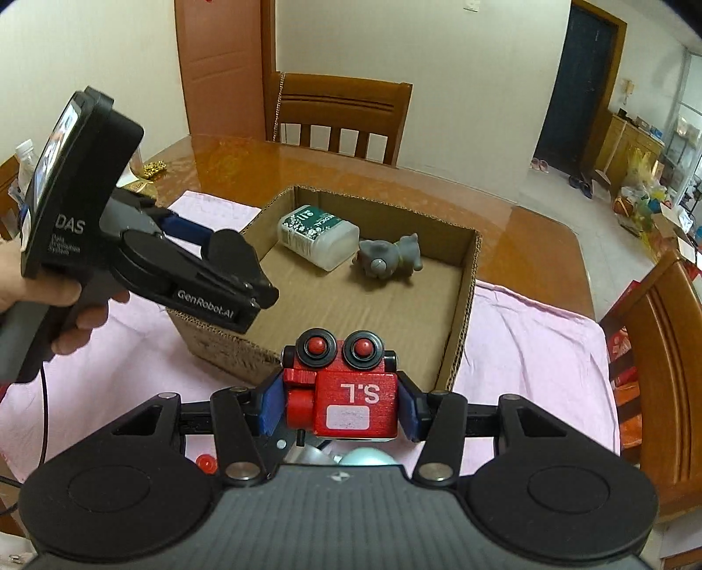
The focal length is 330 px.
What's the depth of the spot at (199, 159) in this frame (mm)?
619
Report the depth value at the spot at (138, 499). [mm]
41
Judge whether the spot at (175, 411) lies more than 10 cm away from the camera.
no
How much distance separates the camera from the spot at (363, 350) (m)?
0.123
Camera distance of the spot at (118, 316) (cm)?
34.2
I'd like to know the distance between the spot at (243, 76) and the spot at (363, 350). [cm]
217.3
